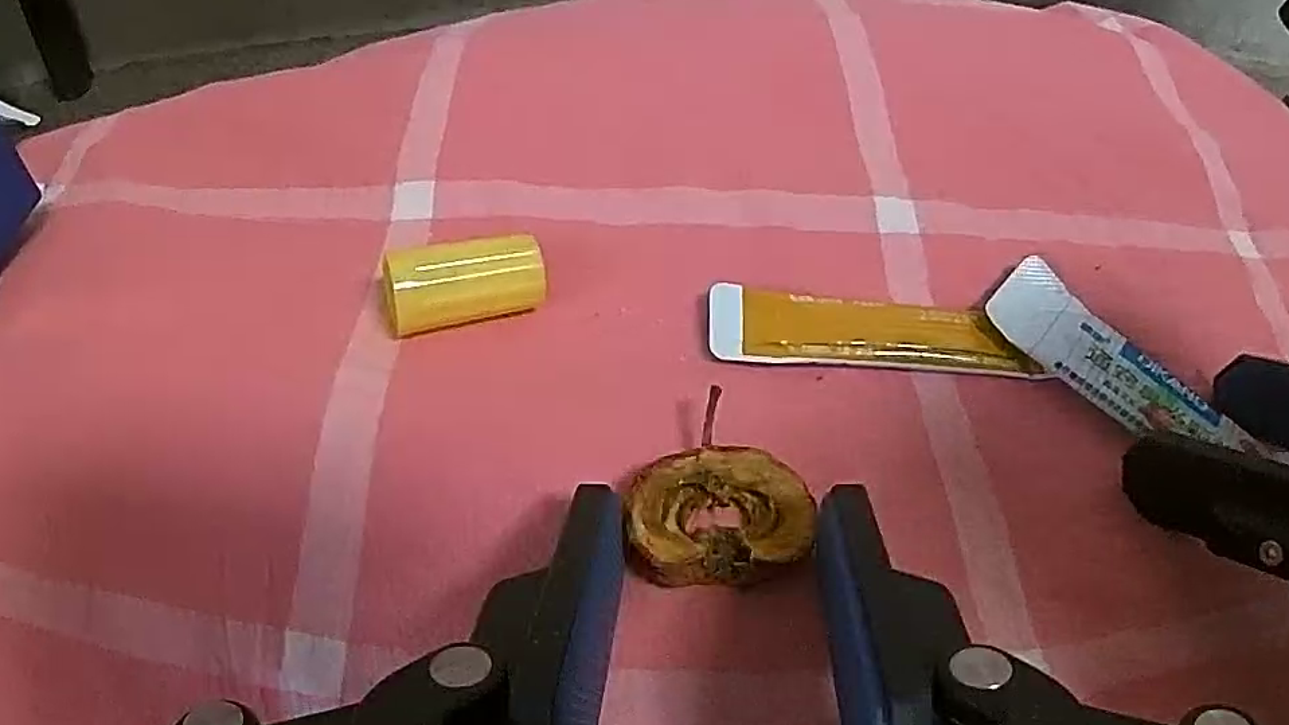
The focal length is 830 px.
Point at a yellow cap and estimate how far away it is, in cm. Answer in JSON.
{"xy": [467, 284], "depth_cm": 14.4}
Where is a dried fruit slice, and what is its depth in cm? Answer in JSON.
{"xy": [722, 536], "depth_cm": 12.0}
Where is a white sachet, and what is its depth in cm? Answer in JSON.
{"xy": [1105, 367], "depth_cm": 15.6}
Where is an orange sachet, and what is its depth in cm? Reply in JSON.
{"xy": [863, 327], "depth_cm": 15.7}
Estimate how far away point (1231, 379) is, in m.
0.155
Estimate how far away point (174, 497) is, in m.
0.114
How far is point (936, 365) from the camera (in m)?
0.154
